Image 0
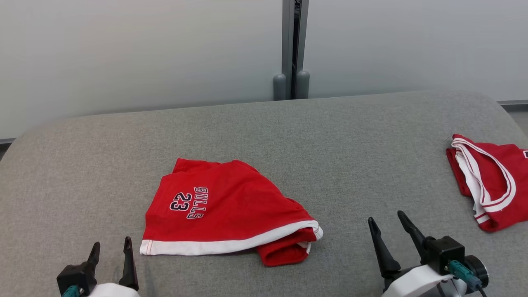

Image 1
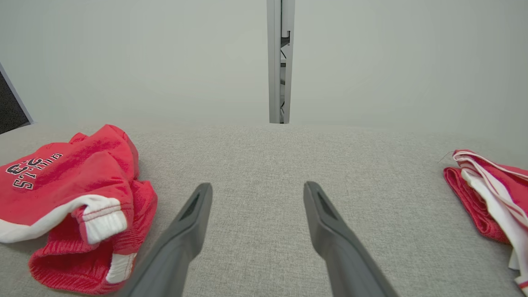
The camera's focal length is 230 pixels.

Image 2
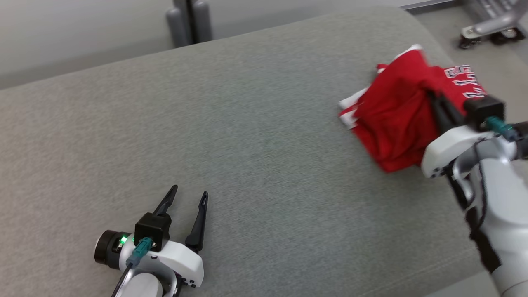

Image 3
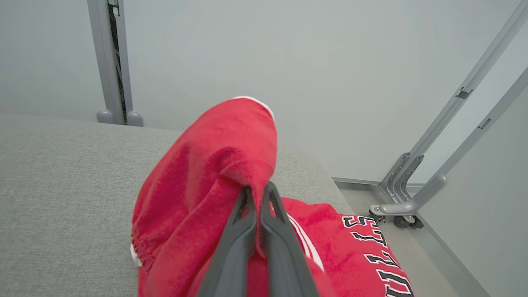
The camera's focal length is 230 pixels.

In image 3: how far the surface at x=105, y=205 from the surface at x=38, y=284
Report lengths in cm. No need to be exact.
8 centimeters
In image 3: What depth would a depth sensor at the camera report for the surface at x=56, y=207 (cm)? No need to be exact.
20 centimeters
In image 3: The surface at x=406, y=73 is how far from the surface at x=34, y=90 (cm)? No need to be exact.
83 centimeters
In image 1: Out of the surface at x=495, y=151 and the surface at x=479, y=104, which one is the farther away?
the surface at x=479, y=104
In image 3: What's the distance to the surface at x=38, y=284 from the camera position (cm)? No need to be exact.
15 centimeters
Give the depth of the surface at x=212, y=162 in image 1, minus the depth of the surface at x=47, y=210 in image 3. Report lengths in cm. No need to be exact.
11 centimeters
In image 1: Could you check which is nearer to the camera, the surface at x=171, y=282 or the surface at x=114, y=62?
the surface at x=171, y=282
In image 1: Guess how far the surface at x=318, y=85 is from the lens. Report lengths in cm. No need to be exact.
69 centimeters
